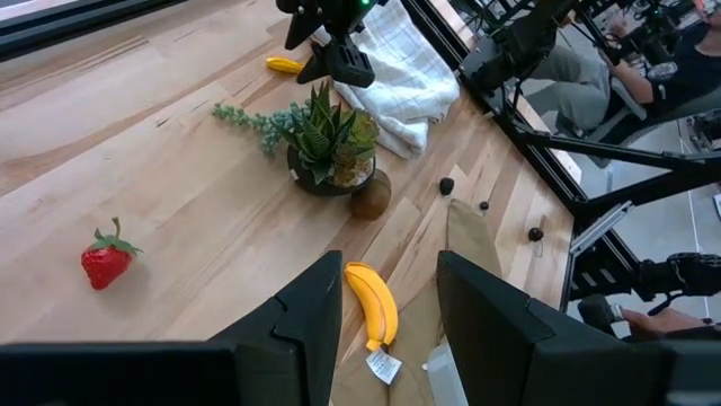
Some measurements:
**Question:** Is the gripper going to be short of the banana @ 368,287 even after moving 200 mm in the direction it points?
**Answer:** yes

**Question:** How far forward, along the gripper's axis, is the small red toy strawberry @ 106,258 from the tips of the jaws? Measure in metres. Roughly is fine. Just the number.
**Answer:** 0.15

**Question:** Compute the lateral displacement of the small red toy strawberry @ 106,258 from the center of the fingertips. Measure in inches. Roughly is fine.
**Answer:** 8 to the left

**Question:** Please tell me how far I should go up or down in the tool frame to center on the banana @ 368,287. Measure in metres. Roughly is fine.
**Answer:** 0.17 down

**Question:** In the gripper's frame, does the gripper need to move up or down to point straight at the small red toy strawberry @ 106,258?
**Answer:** down

